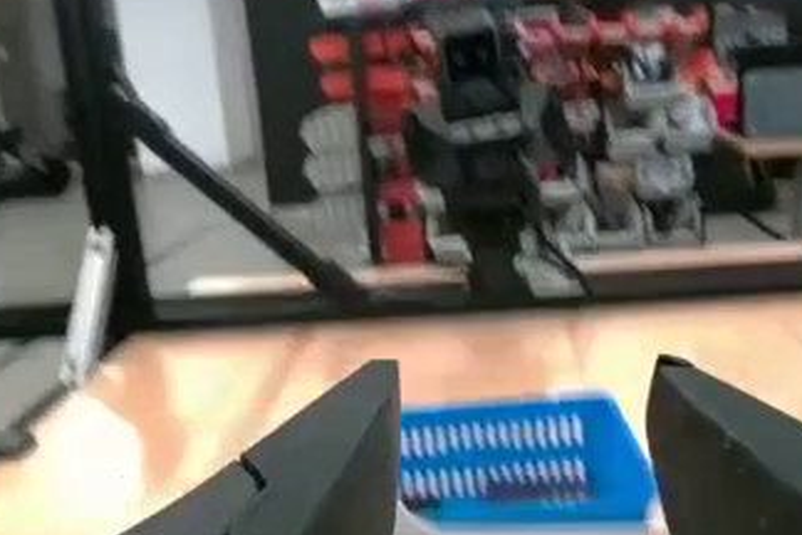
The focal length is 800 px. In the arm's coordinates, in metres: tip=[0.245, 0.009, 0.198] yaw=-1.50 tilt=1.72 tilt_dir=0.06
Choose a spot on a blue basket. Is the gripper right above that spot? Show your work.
Blue basket: at (530, 461)
Where the gripper would land: below the picture
Offset right in the picture: about 0.025 m
Offset up in the picture: about 0.304 m
Picture right, in the arm's axes = (cos(yaw), sin(yaw)) = (cos(-1.50), sin(-1.50)) = (0.071, -0.997)
Picture up, in the arm's axes = (-sin(yaw), cos(yaw)) = (0.997, 0.071)
Move = offset right * picture right + offset up * picture up = 0.025 * (0.071, -0.997) + 0.304 * (0.997, 0.071) = (0.305, -0.003) m
Target = tip + move = (0.245, 0.009) + (0.305, -0.003) = (0.550, 0.006) m
Length of the move = sqrt(0.305^2 + (-0.003)^2) = 0.305 m
Lined up (within 0.02 m)? 0.305 >= 0.02, so no
